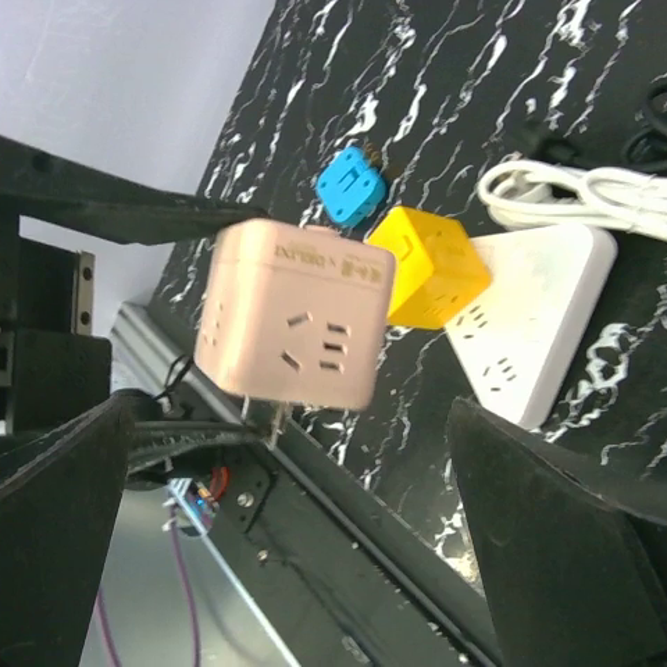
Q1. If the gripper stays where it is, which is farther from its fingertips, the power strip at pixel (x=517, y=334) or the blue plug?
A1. the blue plug

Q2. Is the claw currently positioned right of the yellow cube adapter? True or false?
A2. false

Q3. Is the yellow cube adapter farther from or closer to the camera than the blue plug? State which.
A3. closer

